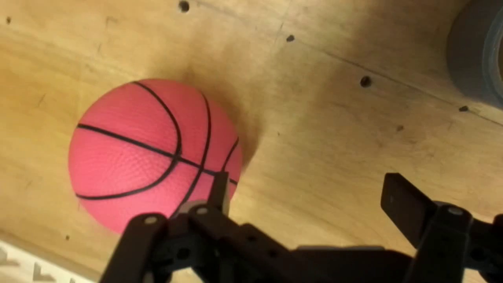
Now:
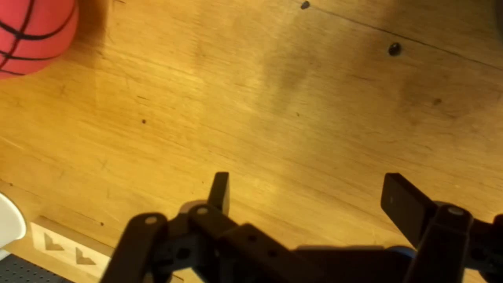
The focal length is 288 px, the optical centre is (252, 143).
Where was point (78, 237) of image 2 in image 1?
[38, 252]
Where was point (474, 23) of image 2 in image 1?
[430, 65]
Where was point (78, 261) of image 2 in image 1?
[34, 278]
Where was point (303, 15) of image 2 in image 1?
[288, 47]
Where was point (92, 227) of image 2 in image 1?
[56, 241]
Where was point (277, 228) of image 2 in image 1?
hidden
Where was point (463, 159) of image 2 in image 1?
[420, 179]
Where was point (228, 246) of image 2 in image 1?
on the gripper
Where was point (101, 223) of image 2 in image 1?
[67, 236]
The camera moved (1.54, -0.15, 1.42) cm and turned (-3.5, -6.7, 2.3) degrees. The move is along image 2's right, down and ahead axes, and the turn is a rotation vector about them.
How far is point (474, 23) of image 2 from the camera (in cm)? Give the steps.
Match in image 1: (430, 65)
Lens distortion: small
Corrected for the turn = (430, 65) rotated by (3.5, 6.7, -2.3) degrees = (481, 29)
Shift in x = 481 - 474 = 7 px, too small to triangulate
Estimated depth: about 18.5 cm
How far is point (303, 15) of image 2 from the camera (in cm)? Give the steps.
Match in image 1: (288, 47)
Lens distortion: small
Corrected for the turn = (288, 47) rotated by (3.5, 6.7, -2.3) degrees = (320, 23)
Shift in x = 320 - 303 = 17 px
Pixels from centre = 320 - 252 = 68 px
Depth = (focal length * move right - pixels from centre * move ahead) / shift = (288 * 1.54 - 68 * 1.42) / 17 = (443.52 - 96.56) / 17 = 346.96 / 17 = 20.4 cm
